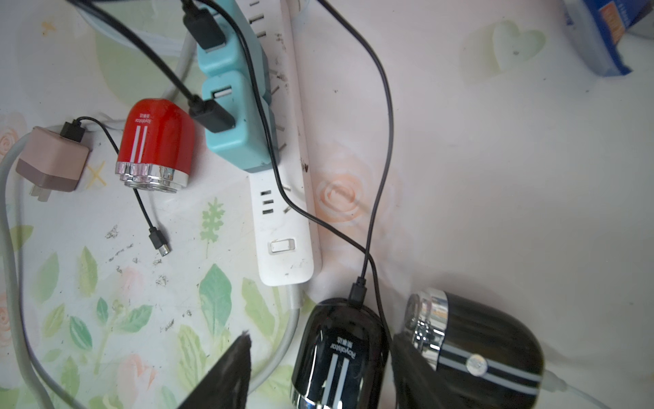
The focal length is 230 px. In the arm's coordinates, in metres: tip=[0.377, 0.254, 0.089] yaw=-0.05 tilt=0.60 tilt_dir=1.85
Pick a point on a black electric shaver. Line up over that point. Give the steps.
Black electric shaver: pixel (340, 358)
Going straight down, the gripper lands at: (339, 307)
Error right in the picture ≈ 0.001 m
Error up in the picture ≈ -0.027 m
Picture right, in the arm's axes = (cos(yaw), sin(yaw)) = (cos(-0.05), sin(-0.05)) = (0.999, -0.050)
Picture up, in the arm's axes = (-sin(yaw), cos(yaw)) = (0.050, 0.999)
Move = error right × picture right + error up × picture up = 0.001 × (0.999, -0.050) + (-0.027) × (0.050, 0.999) = (0.000, -0.027) m
Goal = tip + move = (0.377, 0.254) + (0.000, -0.027) = (0.377, 0.227) m
Distance to move = √(0.000² + (-0.027)²) = 0.027 m
Lined up to begin with (within 0.02 m)? 0.027 ≥ 0.02, so no
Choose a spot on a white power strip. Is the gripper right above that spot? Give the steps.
White power strip: pixel (283, 230)
Going straight down, the gripper lands at: (339, 307)
Error right in the picture ≈ -0.039 m
Error up in the picture ≈ 0.045 m
Picture right, in the arm's axes = (cos(yaw), sin(yaw)) = (cos(-0.05), sin(-0.05)) = (0.999, -0.050)
Picture up, in the arm's axes = (-sin(yaw), cos(yaw)) = (0.050, 0.999)
Move = error right × picture right + error up × picture up = -0.039 × (0.999, -0.050) + 0.045 × (0.050, 0.999) = (-0.037, 0.047) m
Goal = tip + move = (0.377, 0.254) + (-0.037, 0.047) = (0.340, 0.301) m
Distance to move = √((-0.037)² + 0.047²) = 0.060 m
Lined up (within 0.02 m)? 0.060 ≥ 0.02, so no
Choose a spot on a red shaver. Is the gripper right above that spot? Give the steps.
Red shaver: pixel (155, 141)
Going straight down, the gripper lands at: (339, 307)
Error right in the picture ≈ -0.145 m
Error up in the picture ≈ 0.111 m
Picture right, in the arm's axes = (cos(yaw), sin(yaw)) = (cos(-0.05), sin(-0.05)) = (0.999, -0.050)
Picture up, in the arm's axes = (-sin(yaw), cos(yaw)) = (0.050, 0.999)
Move = error right × picture right + error up × picture up = -0.145 × (0.999, -0.050) + 0.111 × (0.050, 0.999) = (-0.139, 0.118) m
Goal = tip + move = (0.377, 0.254) + (-0.139, 0.118) = (0.238, 0.372) m
Distance to move = √((-0.139)² + 0.118²) = 0.182 m
Lined up (within 0.02 m)? 0.182 ≥ 0.02, so no
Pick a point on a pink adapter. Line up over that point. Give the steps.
Pink adapter: pixel (52, 162)
Going straight down, the gripper lands at: (339, 307)
Error right in the picture ≈ -0.274 m
Error up in the picture ≈ 0.105 m
Picture right, in the arm's axes = (cos(yaw), sin(yaw)) = (cos(-0.05), sin(-0.05)) = (0.999, -0.050)
Picture up, in the arm's axes = (-sin(yaw), cos(yaw)) = (0.050, 0.999)
Move = error right × picture right + error up × picture up = -0.274 × (0.999, -0.050) + 0.105 × (0.050, 0.999) = (-0.268, 0.119) m
Goal = tip + move = (0.377, 0.254) + (-0.268, 0.119) = (0.109, 0.373) m
Distance to move = √((-0.268)² + 0.119²) = 0.293 m
Lined up to begin with (within 0.02 m)? 0.293 ≥ 0.02, so no
